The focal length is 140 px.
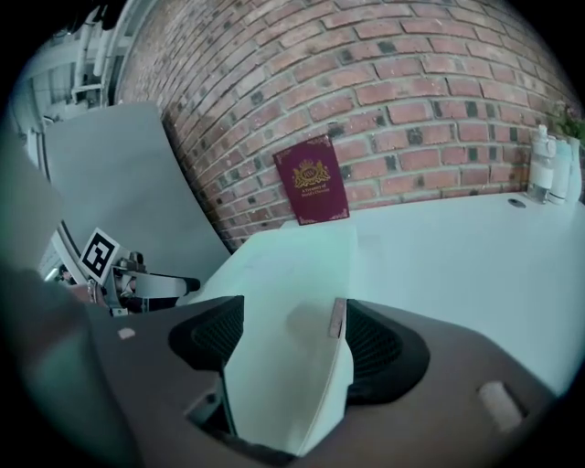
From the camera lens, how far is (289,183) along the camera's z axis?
0.36 meters

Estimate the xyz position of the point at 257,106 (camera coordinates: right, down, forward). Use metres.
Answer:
(-0.104, -0.354, 0.305)

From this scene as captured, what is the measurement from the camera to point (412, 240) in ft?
0.74

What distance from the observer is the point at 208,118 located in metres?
0.36

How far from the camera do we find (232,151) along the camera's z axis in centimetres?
41.2

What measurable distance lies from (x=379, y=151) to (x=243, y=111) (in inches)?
15.69

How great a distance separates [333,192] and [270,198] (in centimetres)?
22.8

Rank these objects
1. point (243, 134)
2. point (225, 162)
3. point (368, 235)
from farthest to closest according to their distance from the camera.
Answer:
point (225, 162) > point (243, 134) > point (368, 235)

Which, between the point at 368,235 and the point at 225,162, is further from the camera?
the point at 225,162

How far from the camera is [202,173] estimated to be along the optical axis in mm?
516

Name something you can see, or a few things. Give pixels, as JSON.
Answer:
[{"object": "folder", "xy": [293, 310]}]

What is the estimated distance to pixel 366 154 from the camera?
292 millimetres

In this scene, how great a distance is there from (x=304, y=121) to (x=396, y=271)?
0.39 metres

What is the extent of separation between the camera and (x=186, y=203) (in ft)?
1.58

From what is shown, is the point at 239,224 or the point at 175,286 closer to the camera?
the point at 175,286

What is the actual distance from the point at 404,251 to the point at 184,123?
2.794ft

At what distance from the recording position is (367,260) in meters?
0.24

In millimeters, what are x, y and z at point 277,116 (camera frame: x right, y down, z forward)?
(-45, -310, 309)
